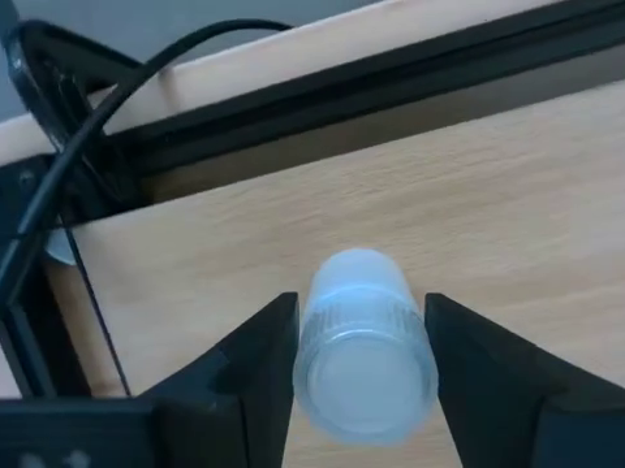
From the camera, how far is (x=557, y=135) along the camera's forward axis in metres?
0.131

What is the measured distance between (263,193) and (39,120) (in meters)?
0.090

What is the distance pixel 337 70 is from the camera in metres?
0.161

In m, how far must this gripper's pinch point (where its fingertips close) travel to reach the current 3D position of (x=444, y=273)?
0.048

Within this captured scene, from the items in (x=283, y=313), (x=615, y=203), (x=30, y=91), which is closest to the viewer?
(x=283, y=313)

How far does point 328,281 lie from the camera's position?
117 millimetres

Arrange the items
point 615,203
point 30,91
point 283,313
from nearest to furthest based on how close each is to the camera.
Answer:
1. point 283,313
2. point 615,203
3. point 30,91

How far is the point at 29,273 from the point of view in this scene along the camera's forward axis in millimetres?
204

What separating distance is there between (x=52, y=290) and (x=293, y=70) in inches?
6.36

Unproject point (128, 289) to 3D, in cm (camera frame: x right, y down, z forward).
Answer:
(-6.9, 2.1, 15.9)

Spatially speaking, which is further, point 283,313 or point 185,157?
point 185,157

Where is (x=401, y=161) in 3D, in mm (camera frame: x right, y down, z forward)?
(29, -24, 138)

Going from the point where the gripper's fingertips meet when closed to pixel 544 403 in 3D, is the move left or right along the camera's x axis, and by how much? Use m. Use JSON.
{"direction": "right", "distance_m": 0.019}

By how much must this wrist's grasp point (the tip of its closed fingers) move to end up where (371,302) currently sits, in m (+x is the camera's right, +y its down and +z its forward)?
(0.000, -0.005, -0.014)

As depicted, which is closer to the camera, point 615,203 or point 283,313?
point 283,313

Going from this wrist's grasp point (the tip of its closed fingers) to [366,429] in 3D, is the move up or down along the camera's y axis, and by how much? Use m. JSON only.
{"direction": "down", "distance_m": 0.022}

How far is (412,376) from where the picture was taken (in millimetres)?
86

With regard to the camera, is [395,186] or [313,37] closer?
[395,186]

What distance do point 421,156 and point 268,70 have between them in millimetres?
78

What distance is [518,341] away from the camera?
0.076 m

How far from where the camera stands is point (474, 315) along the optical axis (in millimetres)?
89

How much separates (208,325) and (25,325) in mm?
105

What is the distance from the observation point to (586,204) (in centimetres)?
13.4

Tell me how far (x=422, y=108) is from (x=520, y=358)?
11.7cm

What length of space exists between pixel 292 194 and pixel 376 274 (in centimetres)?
4.6

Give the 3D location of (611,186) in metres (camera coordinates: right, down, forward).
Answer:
(0.096, -0.015, 0.132)

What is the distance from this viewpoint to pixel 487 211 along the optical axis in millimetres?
138
